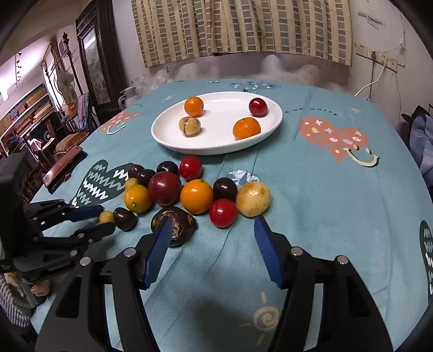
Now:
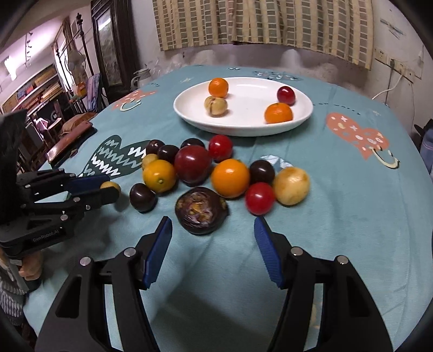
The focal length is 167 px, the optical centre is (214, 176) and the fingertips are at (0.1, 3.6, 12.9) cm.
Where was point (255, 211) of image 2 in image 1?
[218, 224]
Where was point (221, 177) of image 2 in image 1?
[187, 196]
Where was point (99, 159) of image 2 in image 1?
[89, 183]
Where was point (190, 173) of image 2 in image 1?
[161, 195]
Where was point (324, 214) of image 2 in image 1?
[286, 223]
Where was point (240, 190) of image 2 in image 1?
[205, 206]
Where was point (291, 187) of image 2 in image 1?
[249, 201]
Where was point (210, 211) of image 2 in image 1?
[177, 227]
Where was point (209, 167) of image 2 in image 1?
[179, 187]
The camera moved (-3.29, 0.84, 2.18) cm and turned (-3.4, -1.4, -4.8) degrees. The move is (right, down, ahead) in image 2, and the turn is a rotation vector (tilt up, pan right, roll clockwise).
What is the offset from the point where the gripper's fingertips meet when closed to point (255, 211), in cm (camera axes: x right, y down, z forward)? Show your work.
In image 1: (218, 224)
Lens distortion: small
With the camera's turn undone = (218, 224) rotated by (3.4, 1.4, 4.8) degrees = (218, 214)
Shift in x = 218 - 255 = -37 px
Pixels from centre = 218 - 214 = 4 px
Depth = (focal length · move right - pixels from centre · move ahead) / shift = (167 · (-3.29) - 4 · 2.18) / (-37) = (-549.43 - 8.72) / (-37) = -558.15 / (-37) = 15.1 cm
Right of the camera ≈ 3.9 cm
Down from the camera ≈ 3.3 cm
From the fingertips = (right, down, depth) - fingertips = (3.9, 3.3, 15.1) - (0.1, 3.6, 12.9) = (3.8, -0.3, 2.2) cm
Between the fingers? no
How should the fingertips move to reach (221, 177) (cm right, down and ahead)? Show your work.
In image 1: (187, 196)
Lens distortion: small
With the camera's turn undone = (187, 196) rotated by (3.4, 1.4, 4.8) degrees = (190, 184)
Shift in x = 190 - 221 = -31 px
Pixels from centre = 190 - 214 = -24 px
Depth = (focal length · move right - pixels from centre · move ahead) / shift = (167 · (-3.29) - (-24) · 2.18) / (-31) = (-549.43 - (-52.32)) / (-31) = -497.11 / (-31) = 16.0 cm
Right of the camera = (x - centre x) · depth / focal length = (221 - 214) · 16.0 / 167 = 0.7 cm
Down from the camera = (y - centre y) · depth / focal length = (177 - 176) · 16.0 / 167 = 0.1 cm
From the fingertips = (right, down, depth) - fingertips = (0.7, 0.1, 16.0) - (0.1, 3.6, 12.9) = (0.6, -3.5, 3.1) cm
Between the fingers? no
